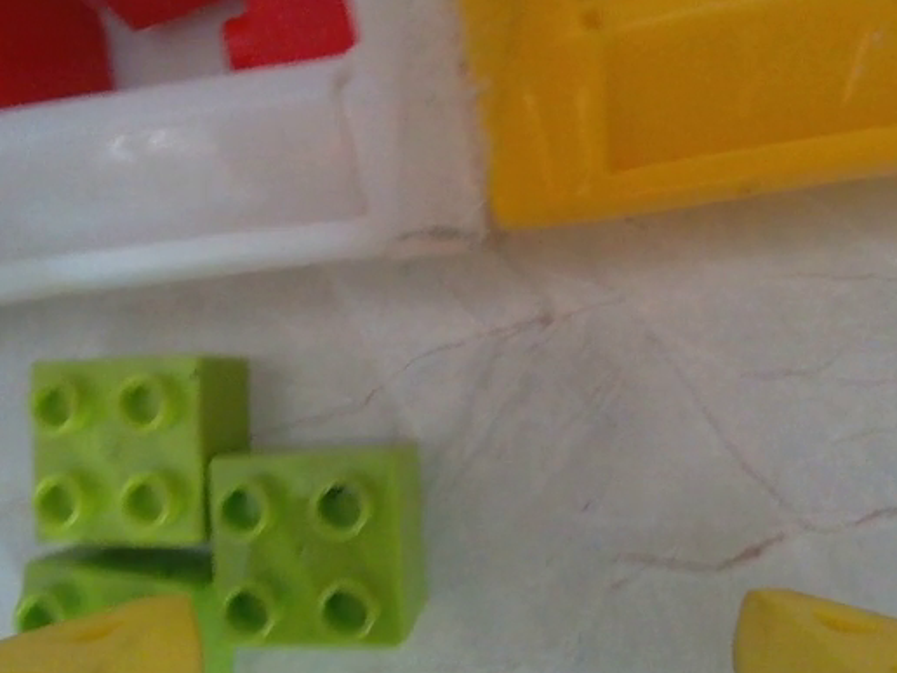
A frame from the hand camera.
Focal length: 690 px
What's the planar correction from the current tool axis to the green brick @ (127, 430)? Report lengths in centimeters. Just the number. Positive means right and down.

[-5.6, -1.3]

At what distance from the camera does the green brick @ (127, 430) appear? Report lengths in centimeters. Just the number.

11.4

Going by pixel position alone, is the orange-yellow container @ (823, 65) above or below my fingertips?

above

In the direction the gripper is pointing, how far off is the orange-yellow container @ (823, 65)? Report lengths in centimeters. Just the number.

1.8

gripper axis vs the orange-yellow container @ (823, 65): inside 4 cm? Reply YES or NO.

NO

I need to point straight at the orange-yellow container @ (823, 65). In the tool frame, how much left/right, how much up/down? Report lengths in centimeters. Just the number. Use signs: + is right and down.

[4.1, -7.0]

